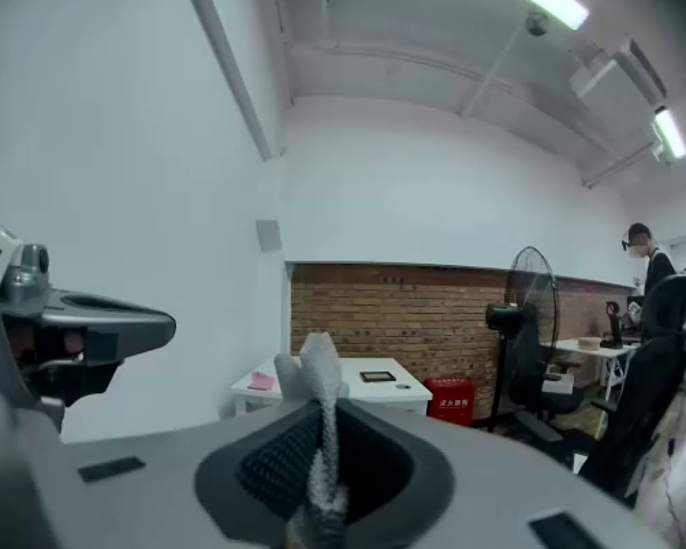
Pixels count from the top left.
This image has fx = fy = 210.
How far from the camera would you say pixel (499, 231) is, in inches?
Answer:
63.0 inches.
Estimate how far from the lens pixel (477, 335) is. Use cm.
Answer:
156.0 centimeters.
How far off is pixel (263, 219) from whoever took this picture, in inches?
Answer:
49.2 inches.
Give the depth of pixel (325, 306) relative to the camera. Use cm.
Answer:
153.6 centimeters.
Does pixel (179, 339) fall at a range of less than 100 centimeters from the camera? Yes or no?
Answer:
Yes.
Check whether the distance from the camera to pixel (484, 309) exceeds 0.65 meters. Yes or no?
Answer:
Yes.
